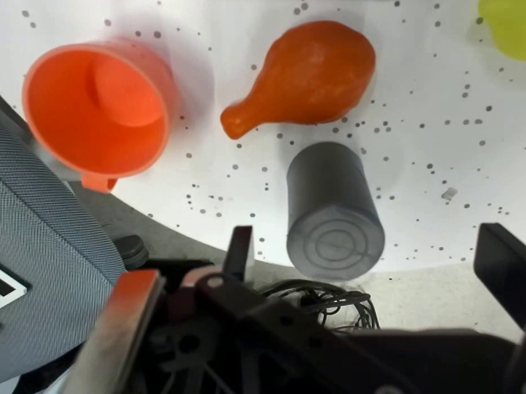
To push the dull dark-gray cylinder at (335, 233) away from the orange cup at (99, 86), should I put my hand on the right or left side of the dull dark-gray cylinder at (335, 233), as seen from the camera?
Left.
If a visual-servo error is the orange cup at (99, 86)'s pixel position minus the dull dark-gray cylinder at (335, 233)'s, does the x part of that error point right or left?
Left.
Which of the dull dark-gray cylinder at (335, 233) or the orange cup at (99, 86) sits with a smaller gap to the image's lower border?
The dull dark-gray cylinder.
